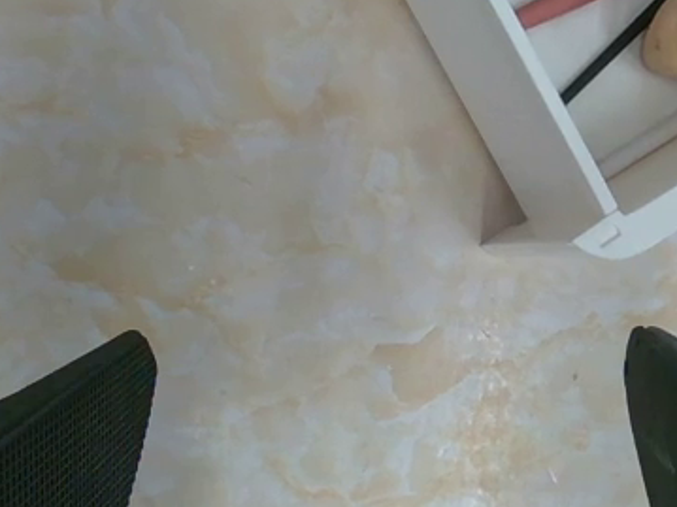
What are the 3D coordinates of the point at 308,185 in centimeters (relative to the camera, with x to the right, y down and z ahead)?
(-1.1, -2.6, 31.6)

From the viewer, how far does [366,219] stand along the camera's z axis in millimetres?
321

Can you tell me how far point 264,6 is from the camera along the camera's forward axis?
0.312 m

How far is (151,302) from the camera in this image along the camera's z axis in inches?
11.93

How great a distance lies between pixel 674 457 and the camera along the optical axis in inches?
4.77

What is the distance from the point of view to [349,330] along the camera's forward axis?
319 millimetres

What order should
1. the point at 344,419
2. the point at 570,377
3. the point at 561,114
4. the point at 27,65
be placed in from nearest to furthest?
1. the point at 561,114
2. the point at 27,65
3. the point at 344,419
4. the point at 570,377

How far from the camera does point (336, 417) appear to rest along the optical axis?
31.8 cm

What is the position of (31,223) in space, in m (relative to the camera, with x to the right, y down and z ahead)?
(-0.108, -0.011, 0.294)

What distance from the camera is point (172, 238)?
11.99 inches

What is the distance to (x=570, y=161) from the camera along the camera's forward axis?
0.867ft

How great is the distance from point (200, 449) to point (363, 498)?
6.6cm

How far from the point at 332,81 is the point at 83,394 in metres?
0.222

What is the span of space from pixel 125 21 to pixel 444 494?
0.220m

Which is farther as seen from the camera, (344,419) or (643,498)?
(643,498)

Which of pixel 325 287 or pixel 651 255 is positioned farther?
pixel 651 255

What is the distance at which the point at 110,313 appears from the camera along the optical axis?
30.0 centimetres

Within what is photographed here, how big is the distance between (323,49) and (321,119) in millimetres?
27

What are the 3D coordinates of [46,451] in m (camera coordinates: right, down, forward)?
(-0.037, 0.025, 0.105)

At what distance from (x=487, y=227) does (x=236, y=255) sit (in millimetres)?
102

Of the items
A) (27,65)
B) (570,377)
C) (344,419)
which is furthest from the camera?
(570,377)

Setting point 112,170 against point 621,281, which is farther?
point 621,281

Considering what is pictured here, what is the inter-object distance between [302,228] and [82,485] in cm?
20.4
